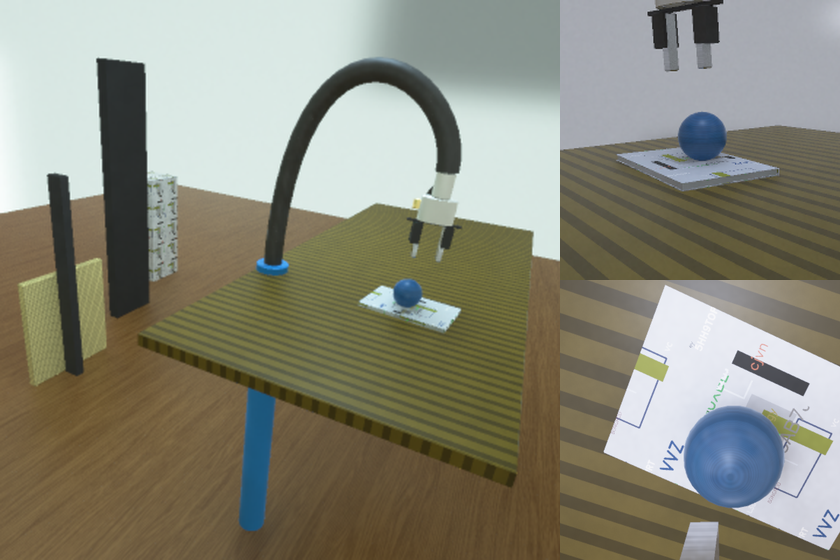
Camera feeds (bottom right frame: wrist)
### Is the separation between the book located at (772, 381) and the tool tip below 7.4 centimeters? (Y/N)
N

